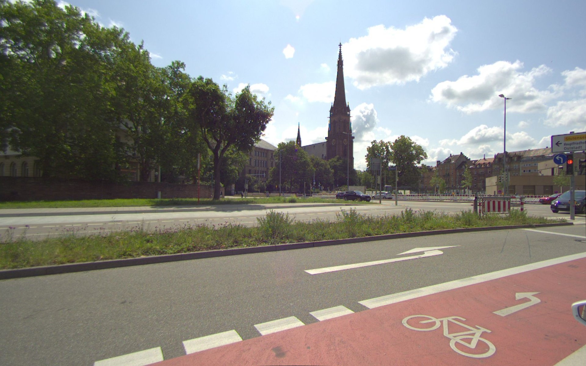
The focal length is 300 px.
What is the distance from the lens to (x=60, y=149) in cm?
3000

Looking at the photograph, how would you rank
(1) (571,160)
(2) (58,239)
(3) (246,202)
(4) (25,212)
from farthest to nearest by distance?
(1) (571,160), (3) (246,202), (4) (25,212), (2) (58,239)

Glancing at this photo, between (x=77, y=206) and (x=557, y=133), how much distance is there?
27.3m

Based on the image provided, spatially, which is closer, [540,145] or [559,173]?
[540,145]

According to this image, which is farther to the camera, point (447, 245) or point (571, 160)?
point (571, 160)

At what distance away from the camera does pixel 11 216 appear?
1386 centimetres

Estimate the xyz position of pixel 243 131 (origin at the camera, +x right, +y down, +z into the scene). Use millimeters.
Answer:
(-4743, -4656, 27307)

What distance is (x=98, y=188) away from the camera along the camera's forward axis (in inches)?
1346

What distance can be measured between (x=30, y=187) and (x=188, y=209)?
21.8m

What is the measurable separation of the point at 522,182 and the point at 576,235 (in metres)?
56.3

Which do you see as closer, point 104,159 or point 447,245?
point 447,245

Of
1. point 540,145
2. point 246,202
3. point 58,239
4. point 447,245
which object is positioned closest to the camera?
point 58,239

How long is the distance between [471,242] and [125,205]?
728 inches

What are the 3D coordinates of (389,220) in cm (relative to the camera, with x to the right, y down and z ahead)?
(323, 116, 1029)

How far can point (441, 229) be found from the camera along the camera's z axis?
9711 mm

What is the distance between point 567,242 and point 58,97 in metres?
34.9

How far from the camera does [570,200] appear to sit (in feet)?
69.1

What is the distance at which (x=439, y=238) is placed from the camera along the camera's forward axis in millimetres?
8295

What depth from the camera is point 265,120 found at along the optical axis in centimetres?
2611

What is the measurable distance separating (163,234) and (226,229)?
149 centimetres

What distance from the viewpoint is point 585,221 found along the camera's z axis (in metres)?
13.8

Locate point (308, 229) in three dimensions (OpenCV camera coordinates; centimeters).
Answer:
(36, 118, 828)

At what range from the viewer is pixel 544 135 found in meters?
17.1
